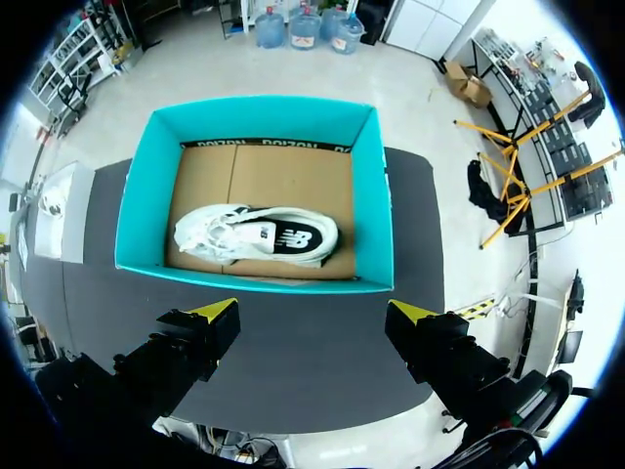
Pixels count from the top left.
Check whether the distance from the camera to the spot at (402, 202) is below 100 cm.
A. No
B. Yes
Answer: B
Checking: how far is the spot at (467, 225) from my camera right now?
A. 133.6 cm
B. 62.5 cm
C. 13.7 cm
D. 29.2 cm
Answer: A
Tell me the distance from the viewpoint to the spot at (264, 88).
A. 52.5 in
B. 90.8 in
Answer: A
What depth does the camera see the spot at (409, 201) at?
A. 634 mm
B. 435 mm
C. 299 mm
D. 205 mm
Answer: B
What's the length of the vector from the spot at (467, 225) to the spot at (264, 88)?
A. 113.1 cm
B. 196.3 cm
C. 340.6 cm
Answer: B
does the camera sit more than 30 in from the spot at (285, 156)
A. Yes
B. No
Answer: B
